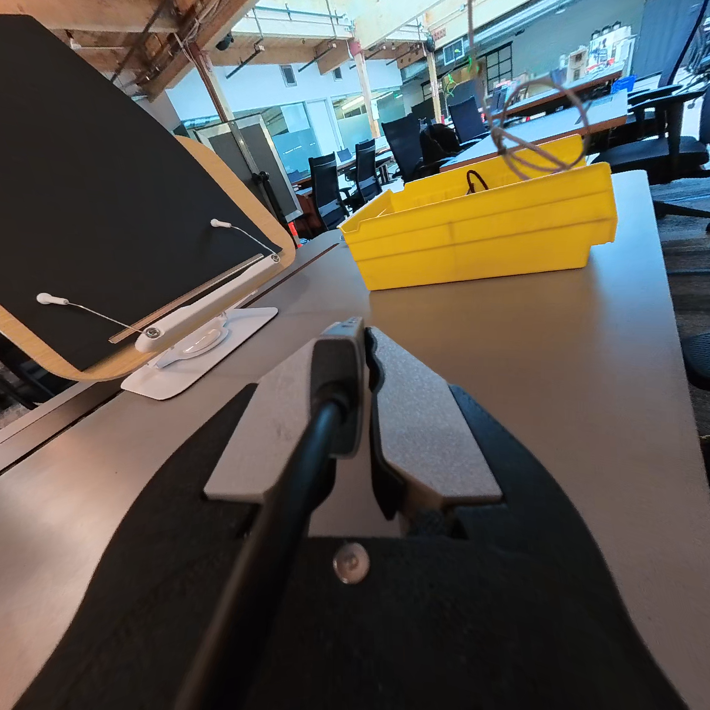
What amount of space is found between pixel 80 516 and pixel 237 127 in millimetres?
1018

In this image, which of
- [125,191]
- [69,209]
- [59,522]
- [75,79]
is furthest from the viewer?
[75,79]

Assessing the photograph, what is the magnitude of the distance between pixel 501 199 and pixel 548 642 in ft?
1.15

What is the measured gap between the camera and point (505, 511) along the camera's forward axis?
61 millimetres

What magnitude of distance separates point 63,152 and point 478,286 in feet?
1.64

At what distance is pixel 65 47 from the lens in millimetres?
405

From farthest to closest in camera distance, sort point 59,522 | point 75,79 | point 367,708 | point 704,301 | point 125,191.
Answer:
point 704,301 → point 75,79 → point 125,191 → point 59,522 → point 367,708

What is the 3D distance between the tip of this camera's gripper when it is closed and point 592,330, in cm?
21.7

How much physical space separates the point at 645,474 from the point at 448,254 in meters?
0.28

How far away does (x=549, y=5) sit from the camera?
14.943ft

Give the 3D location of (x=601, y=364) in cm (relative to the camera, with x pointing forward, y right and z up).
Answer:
(21.5, 17.8, -0.7)

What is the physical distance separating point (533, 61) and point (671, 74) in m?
4.23

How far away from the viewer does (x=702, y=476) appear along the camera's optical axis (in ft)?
0.47

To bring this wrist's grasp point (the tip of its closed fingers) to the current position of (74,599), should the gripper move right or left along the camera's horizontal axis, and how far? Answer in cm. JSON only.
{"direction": "left", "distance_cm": 18.2}

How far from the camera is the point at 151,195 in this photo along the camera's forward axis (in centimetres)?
36.9

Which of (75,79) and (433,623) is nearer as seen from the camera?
(433,623)

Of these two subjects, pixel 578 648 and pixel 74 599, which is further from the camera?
pixel 74 599

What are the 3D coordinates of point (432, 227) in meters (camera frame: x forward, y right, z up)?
(0.350, 0.091, 0.150)

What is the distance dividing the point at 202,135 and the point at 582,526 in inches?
42.33

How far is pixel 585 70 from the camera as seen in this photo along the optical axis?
3.75 metres

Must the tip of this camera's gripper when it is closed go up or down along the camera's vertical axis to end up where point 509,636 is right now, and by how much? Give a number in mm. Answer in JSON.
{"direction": "down", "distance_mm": 55}

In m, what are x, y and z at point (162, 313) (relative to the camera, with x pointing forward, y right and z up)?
(0.325, -0.210, 0.045)

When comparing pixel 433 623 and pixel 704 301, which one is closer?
pixel 433 623

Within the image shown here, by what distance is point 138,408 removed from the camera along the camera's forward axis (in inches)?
14.90

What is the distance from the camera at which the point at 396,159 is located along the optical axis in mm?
1997

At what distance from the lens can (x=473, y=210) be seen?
1.054ft

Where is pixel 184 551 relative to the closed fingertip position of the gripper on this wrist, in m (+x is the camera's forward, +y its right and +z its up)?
(-0.098, -0.031, -0.051)
